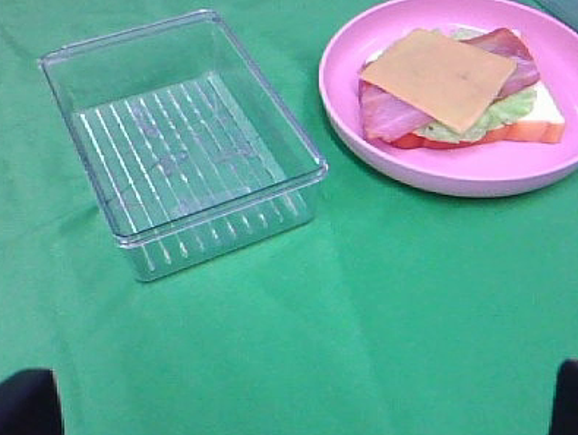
**Question:** depth check: point (575, 13) beyond point (13, 213)?
**Answer:** Yes.

**Question:** depth check: point (94, 139) beyond point (445, 283)?
**Answer:** Yes.

**Question:** depth check: point (452, 424) beyond point (392, 153)?
**Answer:** No.

**Question:** Range to point (73, 387) (mm)?
**Answer:** 396

